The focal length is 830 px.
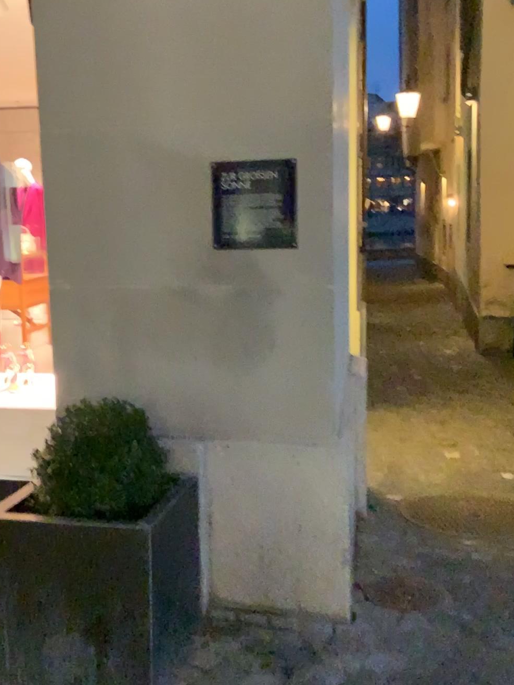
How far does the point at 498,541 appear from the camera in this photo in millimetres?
3499

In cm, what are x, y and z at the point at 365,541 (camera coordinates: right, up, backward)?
(45, -82, -345)

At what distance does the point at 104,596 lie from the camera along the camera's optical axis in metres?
2.25

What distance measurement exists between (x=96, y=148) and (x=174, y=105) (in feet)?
0.99

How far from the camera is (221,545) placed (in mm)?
2823

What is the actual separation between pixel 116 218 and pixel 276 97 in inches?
25.9

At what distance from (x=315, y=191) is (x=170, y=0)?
2.49 feet

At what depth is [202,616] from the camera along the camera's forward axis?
2719 millimetres

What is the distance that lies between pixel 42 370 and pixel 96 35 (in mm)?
1912

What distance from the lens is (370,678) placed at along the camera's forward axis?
7.88ft

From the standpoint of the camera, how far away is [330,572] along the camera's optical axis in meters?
2.77

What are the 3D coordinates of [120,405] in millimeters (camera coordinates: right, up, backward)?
(-432, -199, -2601)

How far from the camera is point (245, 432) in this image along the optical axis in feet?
9.07

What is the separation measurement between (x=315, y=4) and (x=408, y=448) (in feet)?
10.1

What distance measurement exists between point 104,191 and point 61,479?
0.97m

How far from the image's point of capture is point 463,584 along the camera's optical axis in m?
3.04

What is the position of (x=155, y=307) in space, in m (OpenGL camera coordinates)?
(-0.34, 0.12, -2.76)

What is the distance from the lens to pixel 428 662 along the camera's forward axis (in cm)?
249
